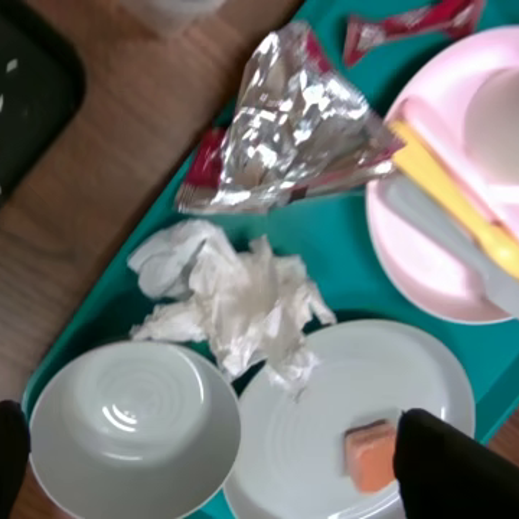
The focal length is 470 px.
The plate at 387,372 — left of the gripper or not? no
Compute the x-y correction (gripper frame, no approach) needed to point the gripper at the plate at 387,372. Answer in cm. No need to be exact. right 12 centimeters / down 14 centimeters
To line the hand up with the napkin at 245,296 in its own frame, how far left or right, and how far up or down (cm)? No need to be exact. right 2 centimeters / down 6 centimeters
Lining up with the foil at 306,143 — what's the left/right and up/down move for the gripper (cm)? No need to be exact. right 5 centimeters / up 2 centimeters
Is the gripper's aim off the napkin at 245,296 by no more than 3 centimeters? no
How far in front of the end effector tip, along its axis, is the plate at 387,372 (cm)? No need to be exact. 19 centimeters
